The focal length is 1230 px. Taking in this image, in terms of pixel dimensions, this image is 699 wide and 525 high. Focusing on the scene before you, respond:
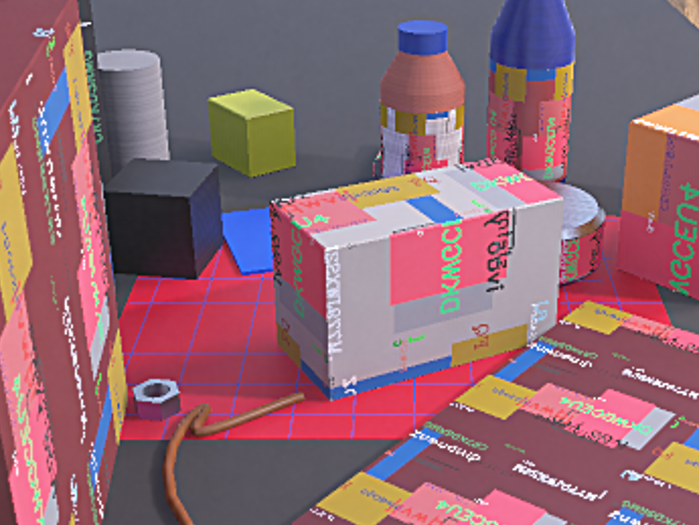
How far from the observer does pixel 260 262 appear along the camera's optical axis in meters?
0.710

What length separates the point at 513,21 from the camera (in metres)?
0.741

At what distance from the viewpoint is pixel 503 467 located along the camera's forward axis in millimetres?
511

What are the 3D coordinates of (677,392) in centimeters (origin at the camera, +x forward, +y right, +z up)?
(56.1, 15.3, -6.0)

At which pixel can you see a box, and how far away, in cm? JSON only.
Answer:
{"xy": [414, 274], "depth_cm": 57.1}

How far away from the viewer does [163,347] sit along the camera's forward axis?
628 millimetres

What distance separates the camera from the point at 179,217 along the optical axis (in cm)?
68.2

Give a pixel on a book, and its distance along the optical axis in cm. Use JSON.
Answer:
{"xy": [604, 499], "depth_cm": 48.8}

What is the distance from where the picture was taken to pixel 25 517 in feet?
1.222

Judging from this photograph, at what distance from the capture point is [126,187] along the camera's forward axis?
68.8 cm

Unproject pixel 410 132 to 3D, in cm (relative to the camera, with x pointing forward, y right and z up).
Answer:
(75.3, 3.7, 7.8)

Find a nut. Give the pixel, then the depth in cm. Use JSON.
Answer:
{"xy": [157, 400], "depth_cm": 56.4}

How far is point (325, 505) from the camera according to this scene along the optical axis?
19.30 inches
